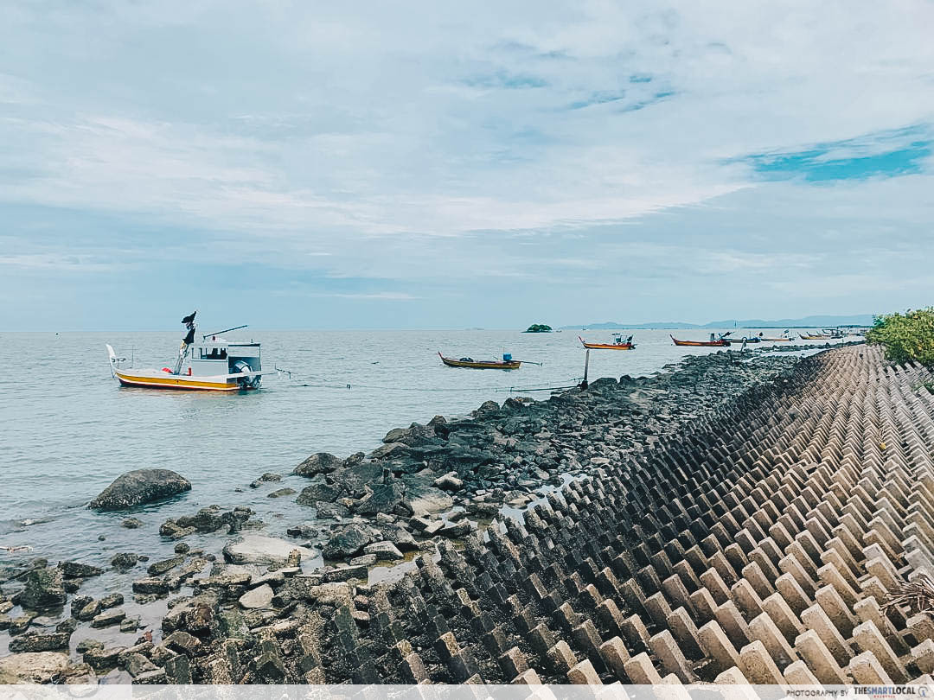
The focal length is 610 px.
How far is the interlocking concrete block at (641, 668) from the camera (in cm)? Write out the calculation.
Edges: (624, 670), (657, 670)
True span ≈ 20.7 cm
Span in the image = 657 - 624 = 33 px
Depth = focal length * true span / span in the image = 610 * 20.7 / 33 = 382.6 cm
